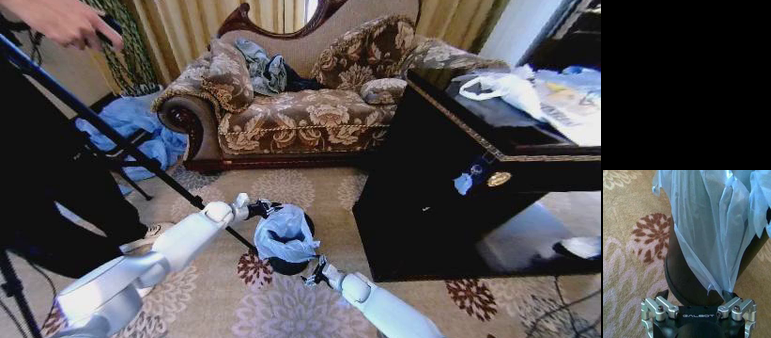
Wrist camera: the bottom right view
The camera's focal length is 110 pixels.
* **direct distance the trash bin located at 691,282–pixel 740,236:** 6 inches
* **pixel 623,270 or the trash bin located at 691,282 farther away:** pixel 623,270
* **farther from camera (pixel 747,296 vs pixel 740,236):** pixel 747,296
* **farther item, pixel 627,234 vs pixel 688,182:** pixel 627,234
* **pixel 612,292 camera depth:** 12 inches
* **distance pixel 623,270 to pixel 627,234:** 5 inches
